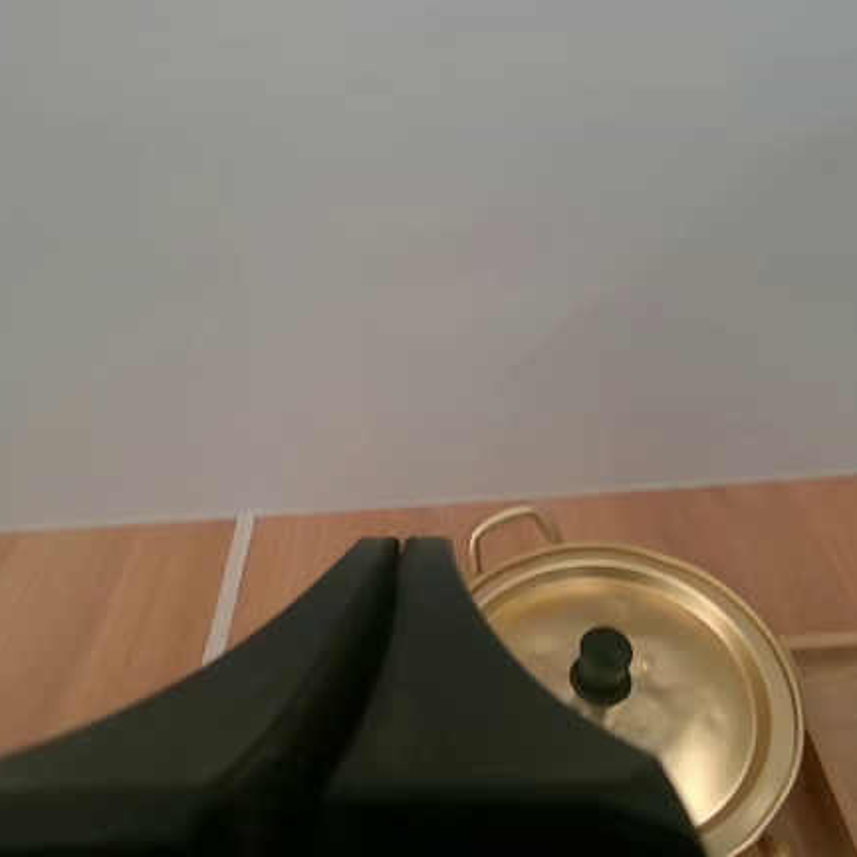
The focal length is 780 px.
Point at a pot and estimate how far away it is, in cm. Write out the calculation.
Position in the image: (671, 689)
Opposite edges: (547, 547), (790, 790)
Span in pixels = √((790 - 547)² + (790 - 547)²) = 344 px
True span ≈ 15.7 cm
Depth = focal length · true span / span in pixels = 780 · 15.7 / 344 = 35.6 cm
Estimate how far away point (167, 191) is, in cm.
40.5
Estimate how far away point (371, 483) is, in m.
0.535
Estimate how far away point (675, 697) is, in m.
0.339
